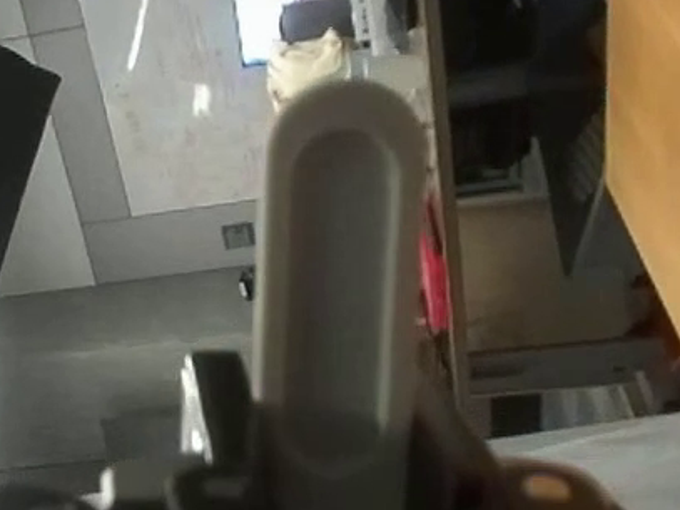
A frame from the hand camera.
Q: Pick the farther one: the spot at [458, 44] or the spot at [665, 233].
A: I'd go with the spot at [458, 44].
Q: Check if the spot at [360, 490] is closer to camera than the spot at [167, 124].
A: Yes.
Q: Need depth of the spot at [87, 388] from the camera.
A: Around 6.00 m.
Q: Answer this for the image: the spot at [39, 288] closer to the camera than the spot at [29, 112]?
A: No.
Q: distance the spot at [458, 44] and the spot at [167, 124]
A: I'd say 3.17 m.
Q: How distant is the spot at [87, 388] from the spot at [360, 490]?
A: Roughly 6.02 m.
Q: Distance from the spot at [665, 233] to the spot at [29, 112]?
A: Looks like 0.65 m.
